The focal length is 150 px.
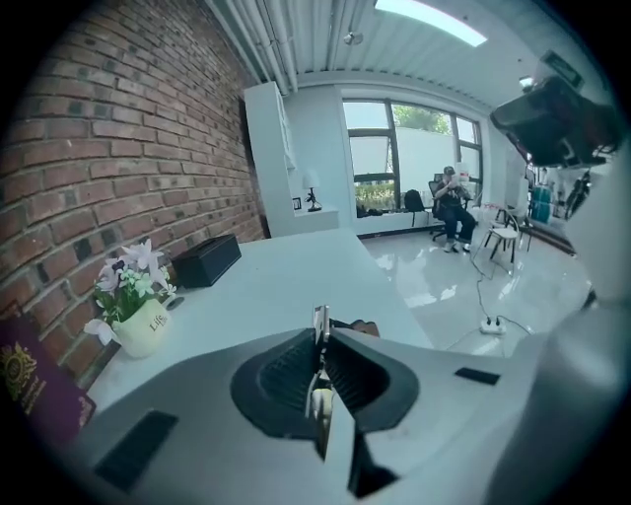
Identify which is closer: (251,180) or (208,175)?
(208,175)

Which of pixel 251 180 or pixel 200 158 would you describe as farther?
pixel 251 180

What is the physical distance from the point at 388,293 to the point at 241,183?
109.3 cm

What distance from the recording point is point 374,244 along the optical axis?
7.793ft

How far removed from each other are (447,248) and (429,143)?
2.21 metres

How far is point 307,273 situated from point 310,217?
0.90 m

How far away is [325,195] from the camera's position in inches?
91.65

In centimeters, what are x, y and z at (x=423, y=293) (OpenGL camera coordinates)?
(95.9, -37.2, -115.5)

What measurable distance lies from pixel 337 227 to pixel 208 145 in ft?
3.47

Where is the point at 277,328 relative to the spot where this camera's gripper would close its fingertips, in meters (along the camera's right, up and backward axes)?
(-0.073, -0.071, -0.111)

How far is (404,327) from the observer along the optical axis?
187 mm

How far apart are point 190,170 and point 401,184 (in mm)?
3076

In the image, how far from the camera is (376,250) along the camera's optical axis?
215.5cm

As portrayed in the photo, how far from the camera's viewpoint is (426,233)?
246.4 cm

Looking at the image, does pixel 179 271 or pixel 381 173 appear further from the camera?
pixel 381 173

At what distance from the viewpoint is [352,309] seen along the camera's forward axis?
0.795 feet

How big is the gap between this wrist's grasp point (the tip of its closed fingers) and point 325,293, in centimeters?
18.4

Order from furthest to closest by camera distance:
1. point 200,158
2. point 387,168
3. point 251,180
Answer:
point 387,168 > point 251,180 > point 200,158

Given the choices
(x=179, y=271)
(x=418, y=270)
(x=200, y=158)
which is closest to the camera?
(x=179, y=271)

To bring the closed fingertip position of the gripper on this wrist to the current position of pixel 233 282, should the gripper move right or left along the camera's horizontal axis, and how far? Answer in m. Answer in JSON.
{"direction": "left", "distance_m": 0.239}

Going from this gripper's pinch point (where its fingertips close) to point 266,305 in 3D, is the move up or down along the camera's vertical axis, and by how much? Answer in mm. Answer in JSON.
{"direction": "down", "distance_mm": 52}

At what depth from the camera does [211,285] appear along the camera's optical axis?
14.16 inches

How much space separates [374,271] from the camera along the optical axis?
0.34 meters

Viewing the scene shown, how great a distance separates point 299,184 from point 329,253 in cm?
162.2

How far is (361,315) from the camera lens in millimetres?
226

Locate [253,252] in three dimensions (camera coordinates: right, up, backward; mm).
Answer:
(-256, -2, -570)

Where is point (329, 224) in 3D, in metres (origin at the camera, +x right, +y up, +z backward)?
(0.104, 0.237, -1.234)
